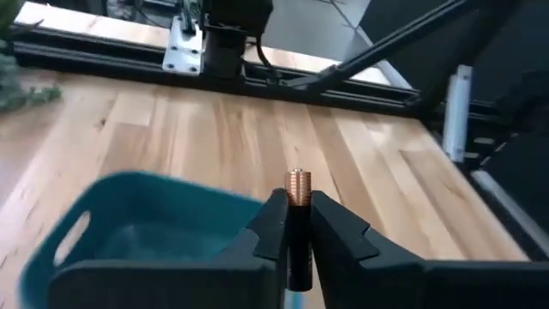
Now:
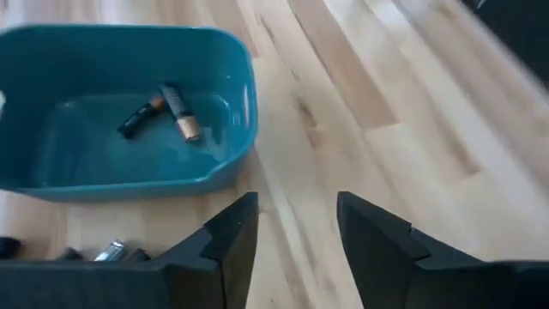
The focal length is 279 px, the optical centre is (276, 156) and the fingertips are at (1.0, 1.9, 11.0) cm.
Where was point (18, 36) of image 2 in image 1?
[124, 179]
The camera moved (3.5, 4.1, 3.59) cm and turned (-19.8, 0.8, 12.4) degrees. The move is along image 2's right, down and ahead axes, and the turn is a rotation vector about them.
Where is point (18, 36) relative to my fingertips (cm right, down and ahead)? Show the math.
Match in image 1: (124, 179)
Lens distortion: small
Without the rotation = (124, 179) rotated by (19.8, -0.8, -12.4) degrees = (115, 115)
Disparity in x = 115 - 18 = 97 px
Pixels from centre = 115 - 276 = -161 px
Depth = (focal length * move right - pixels from centre * move ahead) / disparity = (279 * 3.5 - (-161) * 3.59) / 97 = (976.5 - (-577.99)) / 97 = 1554.49 / 97 = 16.0 cm
Right of the camera: about -15.0 cm
Down from the camera: about -7.0 cm
Offset = (right, down, depth) - fingertips = (-15.0, -7.0, 16.0) - (1.0, 1.9, 11.0) = (-16.0, -8.9, 5.0) cm
Would the fingertips close on that exact spot? no
